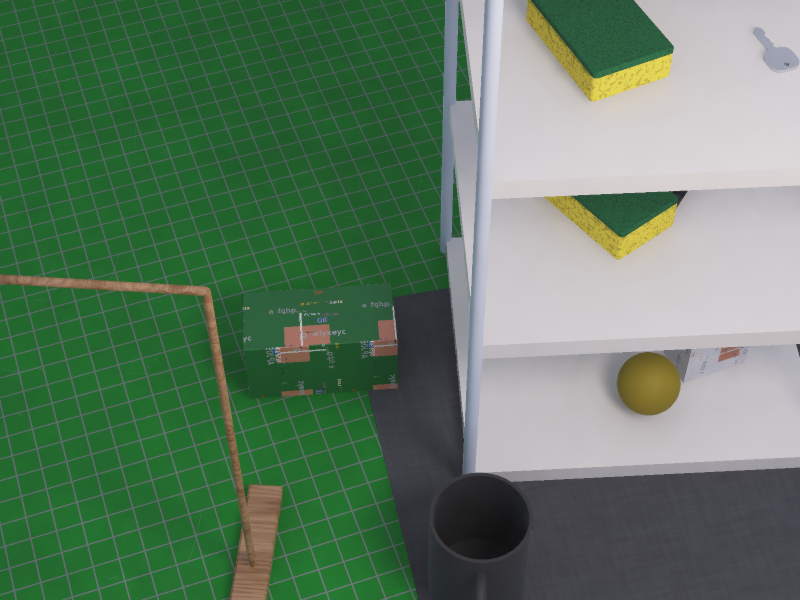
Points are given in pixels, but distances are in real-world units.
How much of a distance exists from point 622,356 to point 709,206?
0.640 feet

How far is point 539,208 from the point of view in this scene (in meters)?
1.256

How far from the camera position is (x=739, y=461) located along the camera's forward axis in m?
1.319

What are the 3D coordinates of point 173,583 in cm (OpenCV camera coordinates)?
(-19.3, 24.2, 126.6)

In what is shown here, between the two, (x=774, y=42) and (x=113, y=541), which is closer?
(x=774, y=42)

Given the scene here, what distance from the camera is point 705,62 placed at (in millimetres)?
1095

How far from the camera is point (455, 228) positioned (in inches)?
59.76

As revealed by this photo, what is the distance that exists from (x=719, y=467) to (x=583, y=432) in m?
0.124

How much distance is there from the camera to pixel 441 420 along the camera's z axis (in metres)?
1.367

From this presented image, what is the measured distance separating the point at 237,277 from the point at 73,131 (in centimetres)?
28.2

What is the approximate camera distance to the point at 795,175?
3.387 ft

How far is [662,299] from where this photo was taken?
1193 mm

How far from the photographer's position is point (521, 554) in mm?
1174

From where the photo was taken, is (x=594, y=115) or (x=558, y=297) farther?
(x=558, y=297)

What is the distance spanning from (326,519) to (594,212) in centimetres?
35.8

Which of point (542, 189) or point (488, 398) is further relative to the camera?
point (488, 398)

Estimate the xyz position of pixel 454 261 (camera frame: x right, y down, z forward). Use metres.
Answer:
(0.054, -0.038, 1.464)
